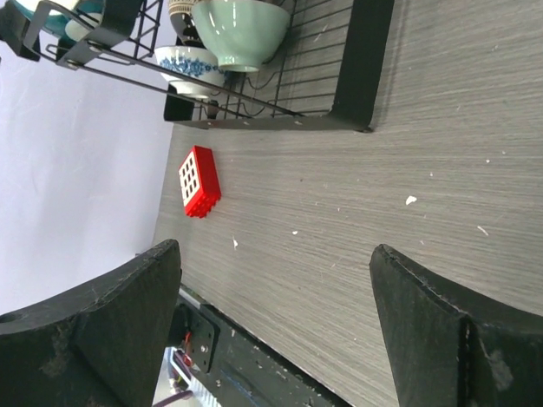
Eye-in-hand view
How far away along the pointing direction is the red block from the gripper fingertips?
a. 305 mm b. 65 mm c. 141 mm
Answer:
a. 305 mm
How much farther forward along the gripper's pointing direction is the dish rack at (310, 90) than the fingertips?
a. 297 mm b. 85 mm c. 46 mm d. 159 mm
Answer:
a. 297 mm
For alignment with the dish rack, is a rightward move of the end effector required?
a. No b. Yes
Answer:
b. Yes
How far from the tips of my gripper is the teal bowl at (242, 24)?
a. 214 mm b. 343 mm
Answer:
b. 343 mm
